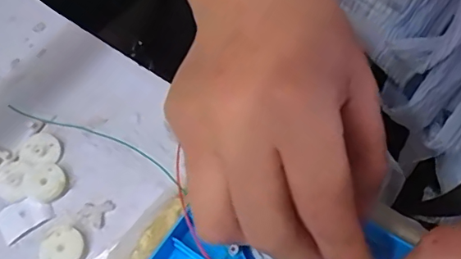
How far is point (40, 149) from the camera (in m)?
0.298
